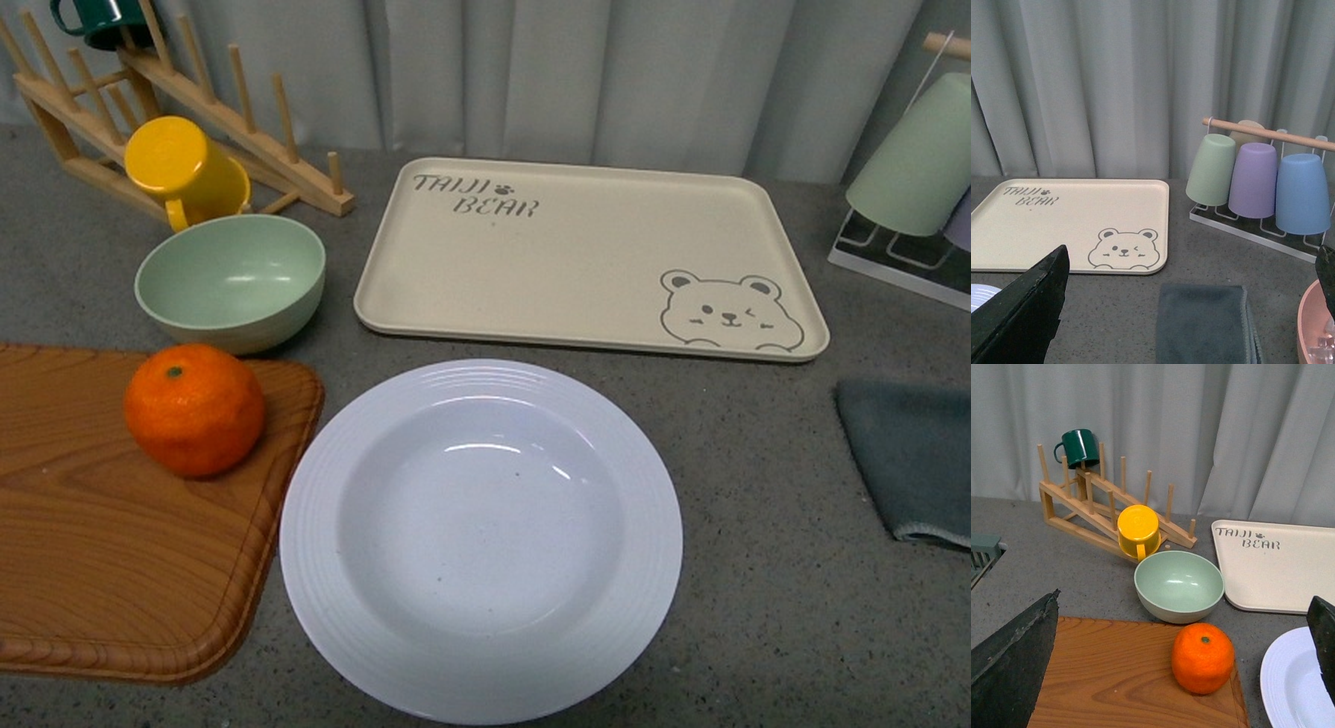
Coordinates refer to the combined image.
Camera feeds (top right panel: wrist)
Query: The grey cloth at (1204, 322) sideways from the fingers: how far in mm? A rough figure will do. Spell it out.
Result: Right by forty-three millimetres
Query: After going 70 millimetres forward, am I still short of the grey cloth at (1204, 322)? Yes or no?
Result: Yes
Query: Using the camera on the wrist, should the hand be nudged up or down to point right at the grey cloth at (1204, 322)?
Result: Down
